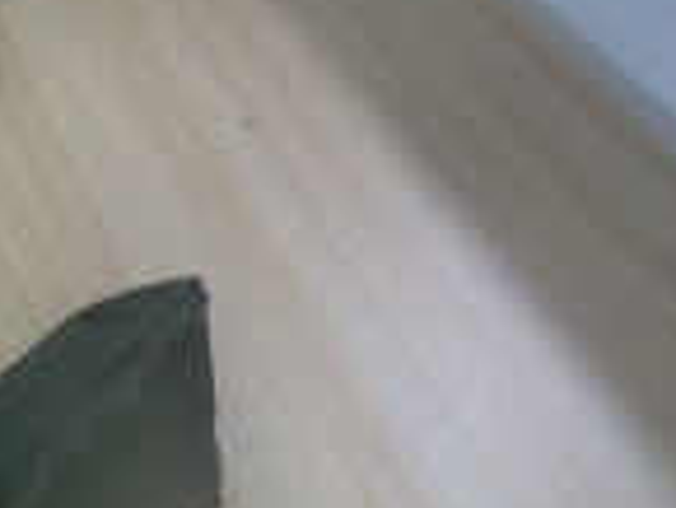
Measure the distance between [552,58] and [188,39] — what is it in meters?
0.100

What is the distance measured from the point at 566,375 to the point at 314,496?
5.4cm

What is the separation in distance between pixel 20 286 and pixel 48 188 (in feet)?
0.098

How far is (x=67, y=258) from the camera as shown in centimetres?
24.3

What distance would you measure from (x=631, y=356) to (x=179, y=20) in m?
0.164

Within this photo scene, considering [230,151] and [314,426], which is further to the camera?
[230,151]

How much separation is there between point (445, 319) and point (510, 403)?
25 millimetres

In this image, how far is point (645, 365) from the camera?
0.638ft

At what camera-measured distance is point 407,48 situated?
0.270m

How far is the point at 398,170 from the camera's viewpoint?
0.242 meters

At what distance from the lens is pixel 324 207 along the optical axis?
0.239 meters

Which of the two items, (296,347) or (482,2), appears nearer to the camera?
(296,347)

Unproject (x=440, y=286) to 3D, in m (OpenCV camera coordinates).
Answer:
(0.022, 0.007, 0.217)

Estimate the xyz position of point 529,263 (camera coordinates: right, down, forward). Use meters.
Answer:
(0.042, 0.002, 0.217)

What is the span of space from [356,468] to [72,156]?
0.118 m

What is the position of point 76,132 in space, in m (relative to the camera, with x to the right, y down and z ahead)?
(-0.064, -0.030, 0.271)

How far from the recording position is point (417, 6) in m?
0.281

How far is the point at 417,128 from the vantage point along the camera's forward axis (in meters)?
0.250

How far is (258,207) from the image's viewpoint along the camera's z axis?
0.796 ft

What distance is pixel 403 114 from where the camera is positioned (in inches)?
10.00
